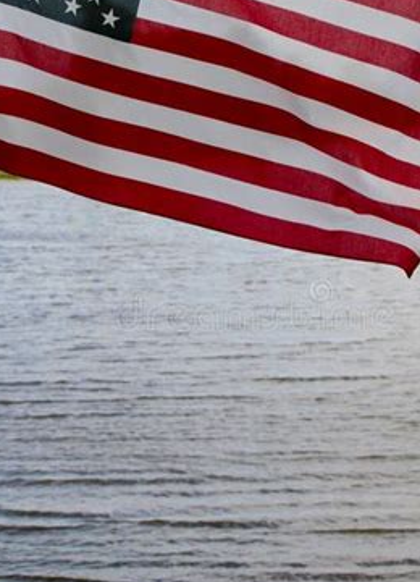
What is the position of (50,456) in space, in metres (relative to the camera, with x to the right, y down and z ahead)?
(-1.72, 1.79, 15.98)

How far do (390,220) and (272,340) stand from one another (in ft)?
59.6

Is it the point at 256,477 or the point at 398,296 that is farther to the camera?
the point at 398,296

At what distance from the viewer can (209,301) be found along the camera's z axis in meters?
30.4

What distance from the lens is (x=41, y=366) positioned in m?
22.1

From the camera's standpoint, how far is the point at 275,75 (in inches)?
252

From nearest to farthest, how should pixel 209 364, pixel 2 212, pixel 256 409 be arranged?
pixel 256 409 → pixel 209 364 → pixel 2 212

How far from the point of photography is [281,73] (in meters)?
6.40

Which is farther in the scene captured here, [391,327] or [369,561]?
[391,327]

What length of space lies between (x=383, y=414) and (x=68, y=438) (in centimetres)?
413

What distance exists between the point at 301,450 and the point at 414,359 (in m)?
7.01

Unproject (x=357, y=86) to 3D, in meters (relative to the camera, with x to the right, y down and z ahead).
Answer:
(0.65, -0.90, 6.45)

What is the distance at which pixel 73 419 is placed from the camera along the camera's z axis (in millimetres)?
18103

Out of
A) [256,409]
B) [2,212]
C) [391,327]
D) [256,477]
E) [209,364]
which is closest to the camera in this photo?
[256,477]

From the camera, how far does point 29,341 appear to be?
2450cm

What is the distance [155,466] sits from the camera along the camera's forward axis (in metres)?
15.6

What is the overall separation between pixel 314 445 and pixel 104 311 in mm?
12478

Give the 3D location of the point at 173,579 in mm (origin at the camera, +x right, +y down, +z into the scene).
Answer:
(-286, 2272, 11622)

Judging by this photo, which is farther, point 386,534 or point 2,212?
point 2,212

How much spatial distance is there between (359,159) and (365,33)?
548mm

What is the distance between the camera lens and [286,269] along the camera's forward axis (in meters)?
38.8

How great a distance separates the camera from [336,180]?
6.53 meters

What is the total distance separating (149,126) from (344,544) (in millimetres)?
7131
